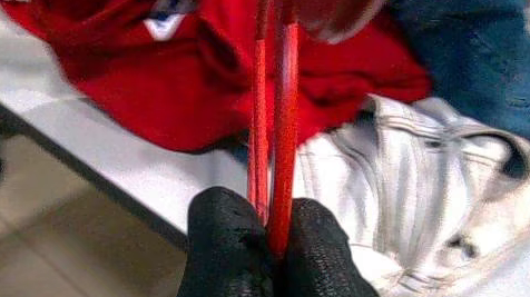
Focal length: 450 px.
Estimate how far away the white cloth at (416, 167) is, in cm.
30.1
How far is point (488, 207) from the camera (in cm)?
26.8
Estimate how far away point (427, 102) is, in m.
0.35
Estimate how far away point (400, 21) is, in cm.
32.1
